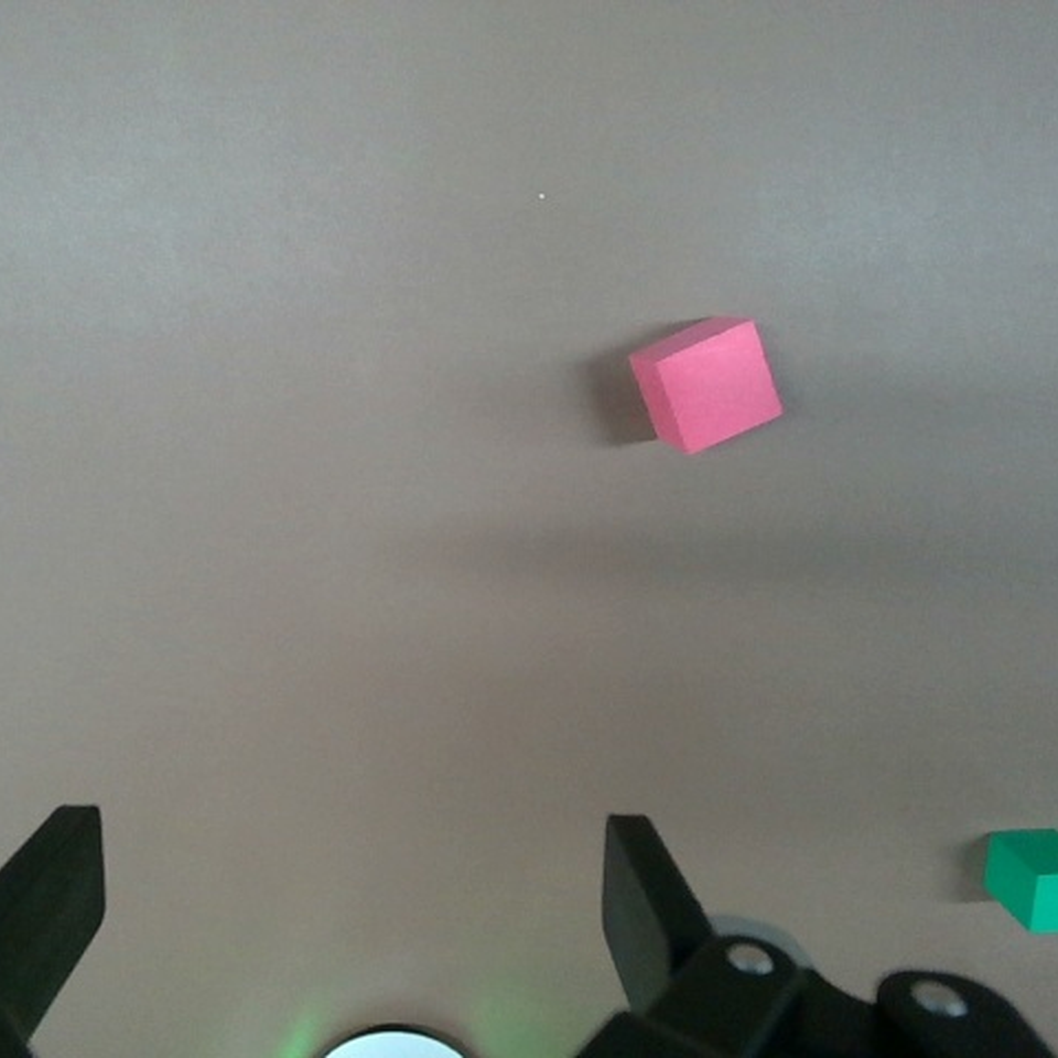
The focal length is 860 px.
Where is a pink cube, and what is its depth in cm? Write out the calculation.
Pixel: (706, 384)
Endpoints: (646, 406), (765, 361)
Apparent size = √((765 - 646)² + (406 - 361)²) = 127 px
True size ≈ 7.3 cm
Depth = focal length × true size / apparent size = 860 × 7.3 / 127 = 49.4 cm
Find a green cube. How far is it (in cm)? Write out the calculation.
Pixel: (1041, 876)
Endpoints: (1045, 829), (1045, 931)
Apparent size = 931 - 829 = 102 px
True size ≈ 7.1 cm
Depth = focal length × true size / apparent size = 860 × 7.1 / 102 = 59.9 cm
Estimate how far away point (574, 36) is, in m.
0.492
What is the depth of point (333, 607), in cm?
59.0
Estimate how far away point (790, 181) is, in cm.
51.4
